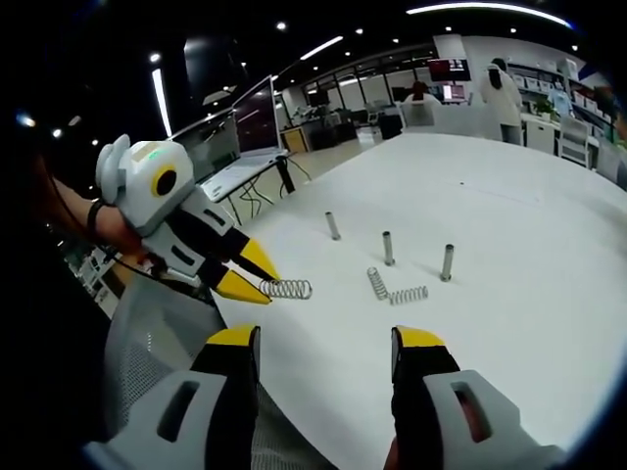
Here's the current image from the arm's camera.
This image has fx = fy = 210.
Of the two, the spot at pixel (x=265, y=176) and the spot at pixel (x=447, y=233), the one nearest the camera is the spot at pixel (x=447, y=233).
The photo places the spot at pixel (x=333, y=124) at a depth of 467 cm.
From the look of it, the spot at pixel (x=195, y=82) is 306 cm from the camera.
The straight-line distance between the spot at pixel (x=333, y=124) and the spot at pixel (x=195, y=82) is 366 cm.
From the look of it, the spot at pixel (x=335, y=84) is 468 cm from the camera.
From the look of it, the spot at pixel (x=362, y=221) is 42 cm from the camera.
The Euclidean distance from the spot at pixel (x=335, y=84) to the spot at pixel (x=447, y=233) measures 618 cm.
